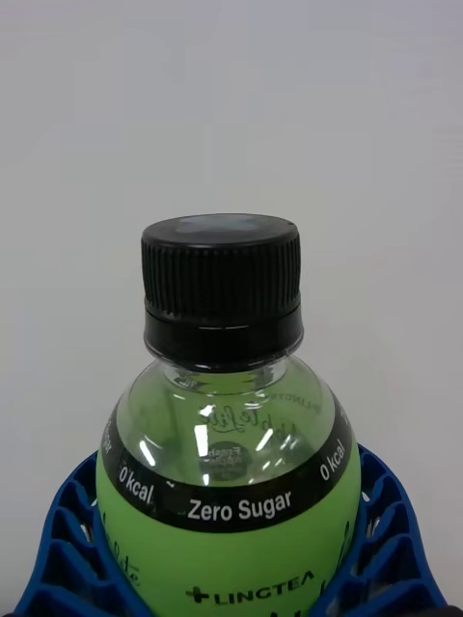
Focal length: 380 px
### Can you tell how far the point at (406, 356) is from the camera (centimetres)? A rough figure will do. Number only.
20

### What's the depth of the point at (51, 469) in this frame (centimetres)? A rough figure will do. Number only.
23

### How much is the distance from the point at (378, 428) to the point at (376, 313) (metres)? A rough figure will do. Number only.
0.06

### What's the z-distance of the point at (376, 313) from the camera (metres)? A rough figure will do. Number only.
0.20

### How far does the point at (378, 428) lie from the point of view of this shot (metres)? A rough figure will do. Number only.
0.20

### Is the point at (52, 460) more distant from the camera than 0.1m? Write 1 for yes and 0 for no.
1

